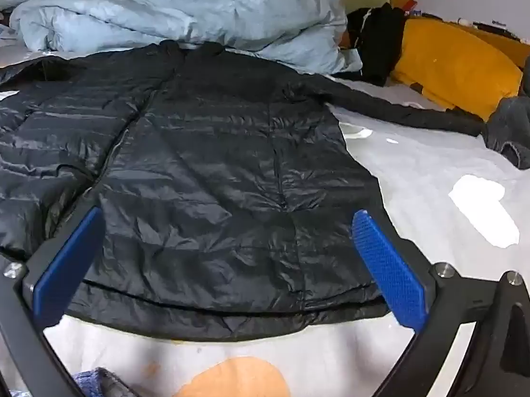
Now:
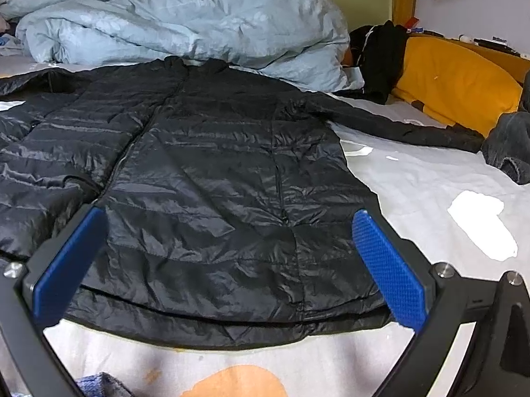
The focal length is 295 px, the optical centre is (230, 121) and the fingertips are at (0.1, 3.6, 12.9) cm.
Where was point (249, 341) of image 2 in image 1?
[248, 332]
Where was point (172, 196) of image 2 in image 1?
[167, 182]
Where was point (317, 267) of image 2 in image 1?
[317, 254]
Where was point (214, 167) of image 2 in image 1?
[210, 151]
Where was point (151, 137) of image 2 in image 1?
[146, 122]
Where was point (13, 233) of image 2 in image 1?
[6, 225]
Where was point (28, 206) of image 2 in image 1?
[21, 197]
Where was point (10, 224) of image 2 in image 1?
[4, 216]
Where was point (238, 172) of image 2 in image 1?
[235, 157]
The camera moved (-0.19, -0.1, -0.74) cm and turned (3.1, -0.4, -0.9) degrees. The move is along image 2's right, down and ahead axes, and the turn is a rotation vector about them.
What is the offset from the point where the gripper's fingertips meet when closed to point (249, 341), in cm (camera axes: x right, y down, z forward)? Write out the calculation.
In image 1: (248, 332)
Lens distortion: too large to triangulate
Depth ~ 14.2 cm
Right of the camera ~ 1.1 cm
Down from the camera ~ 13.5 cm
From the fingertips = (right, down, depth) - fingertips = (1.1, 13.5, 14.2) - (0.1, 3.6, 12.9) = (1.0, 9.9, 1.3) cm
Between the fingers? no
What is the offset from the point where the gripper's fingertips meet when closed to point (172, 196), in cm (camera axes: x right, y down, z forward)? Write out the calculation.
In image 1: (167, 182)
Lens distortion: small
Corrected for the turn = (167, 182) rotated by (-3.1, 0.4, 0.9) degrees = (167, 198)
Parallax in x = 167 - 172 = -5 px, too small to triangulate
Depth ~ 24.8 cm
Right of the camera ~ -5.1 cm
Down from the camera ~ 6.6 cm
From the fingertips = (right, down, depth) - fingertips = (-5.1, 6.6, 24.8) - (0.1, 3.6, 12.9) = (-5.2, 3.0, 11.9) cm
Between the fingers? no
